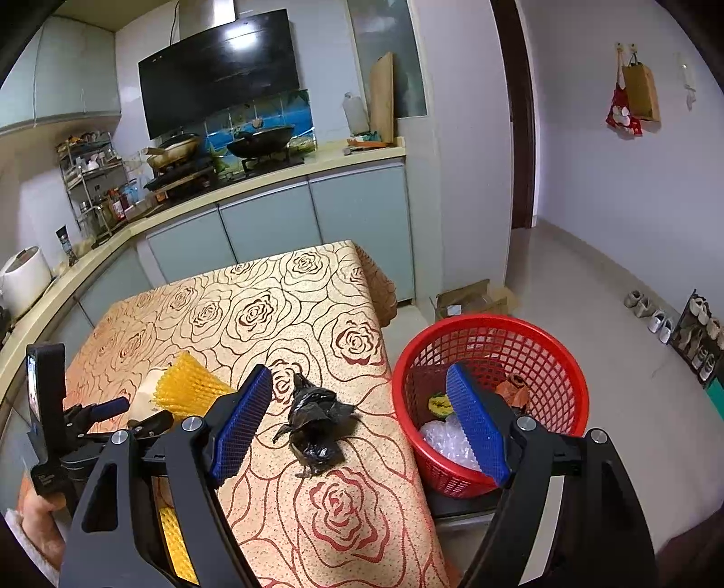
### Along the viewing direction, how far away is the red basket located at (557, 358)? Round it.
roughly 25 cm

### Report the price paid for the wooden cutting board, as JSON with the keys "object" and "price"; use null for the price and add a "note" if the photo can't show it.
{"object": "wooden cutting board", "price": null, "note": "can't tell from the photo"}

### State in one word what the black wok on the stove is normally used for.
cooking

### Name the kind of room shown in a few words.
a home kitchen

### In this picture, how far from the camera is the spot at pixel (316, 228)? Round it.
roughly 107 cm

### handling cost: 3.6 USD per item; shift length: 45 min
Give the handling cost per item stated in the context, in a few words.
3.6 USD per item

